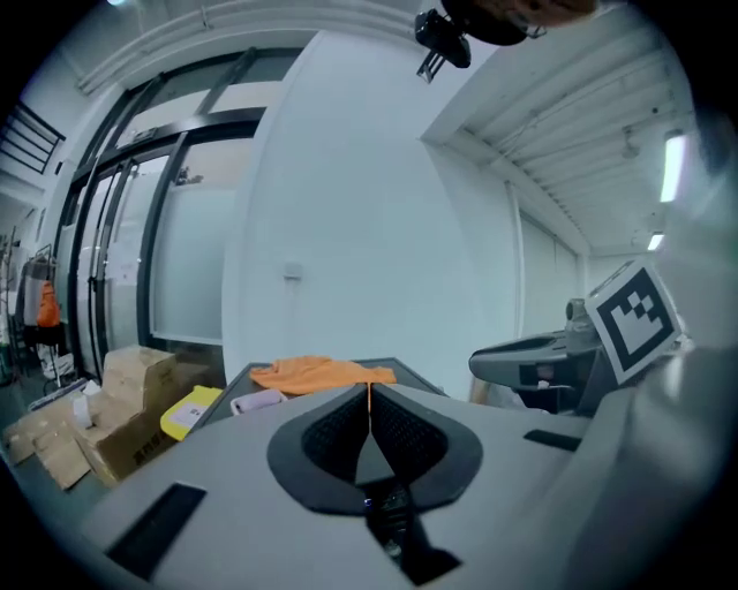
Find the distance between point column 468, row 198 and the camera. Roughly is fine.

about 1.21 m

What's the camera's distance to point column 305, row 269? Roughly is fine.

about 0.90 m

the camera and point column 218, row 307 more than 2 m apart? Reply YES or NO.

NO

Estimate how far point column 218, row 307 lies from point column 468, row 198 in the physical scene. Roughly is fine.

about 2.09 m

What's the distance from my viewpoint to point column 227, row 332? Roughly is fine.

about 0.77 m

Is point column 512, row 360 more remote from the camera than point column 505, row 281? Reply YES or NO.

NO

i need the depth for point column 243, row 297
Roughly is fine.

about 0.81 m

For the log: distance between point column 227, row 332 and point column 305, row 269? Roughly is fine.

about 0.54 m

